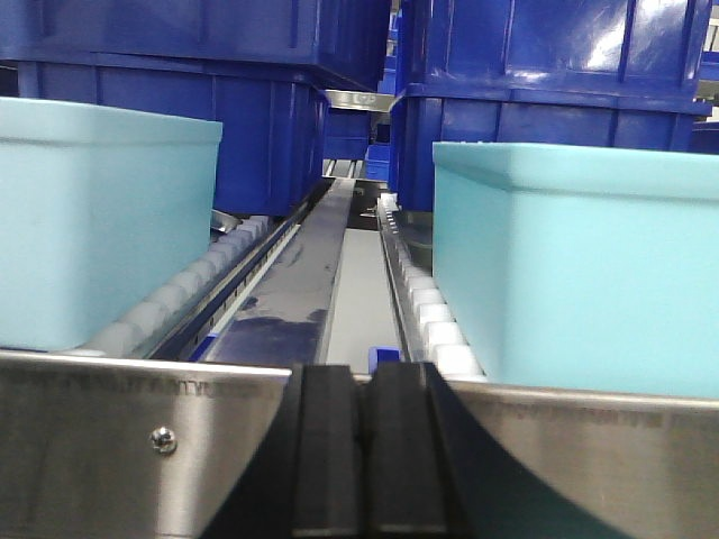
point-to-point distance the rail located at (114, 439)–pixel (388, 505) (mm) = 162
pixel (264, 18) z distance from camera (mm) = 568
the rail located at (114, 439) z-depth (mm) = 203
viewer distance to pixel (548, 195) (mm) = 205
